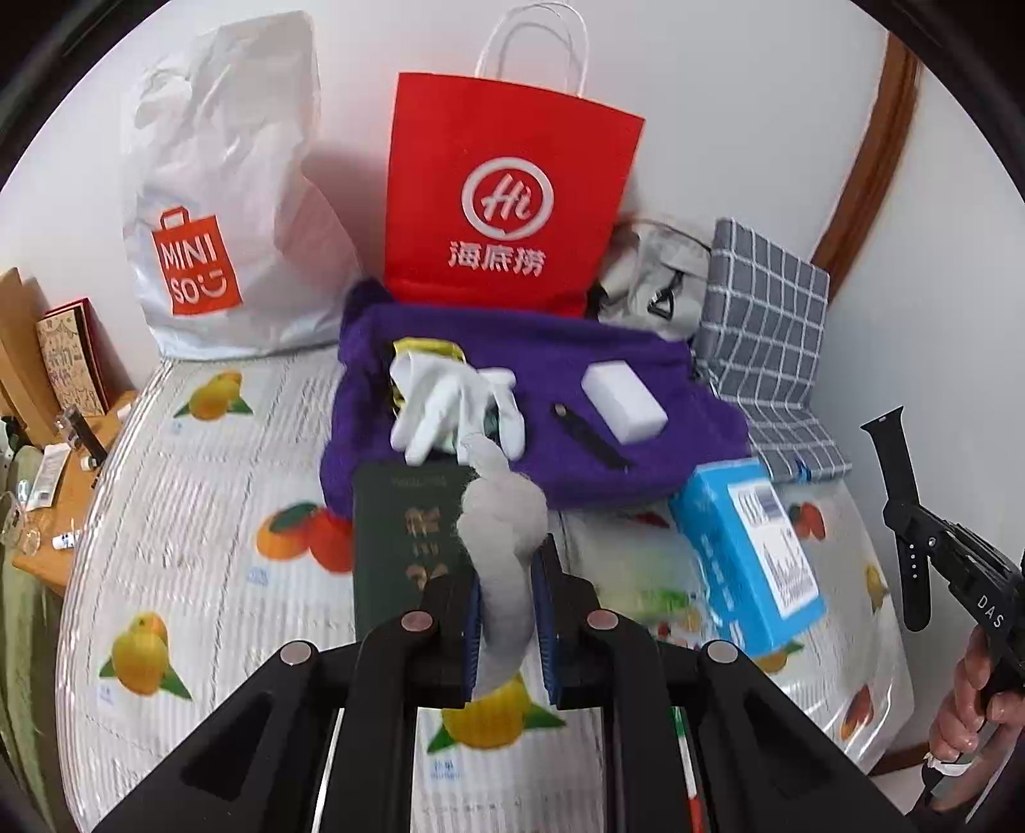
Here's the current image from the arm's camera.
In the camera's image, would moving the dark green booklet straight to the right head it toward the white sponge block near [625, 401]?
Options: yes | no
yes
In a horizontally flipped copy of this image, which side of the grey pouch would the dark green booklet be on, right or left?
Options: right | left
right
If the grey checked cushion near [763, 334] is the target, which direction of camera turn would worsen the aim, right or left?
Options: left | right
left
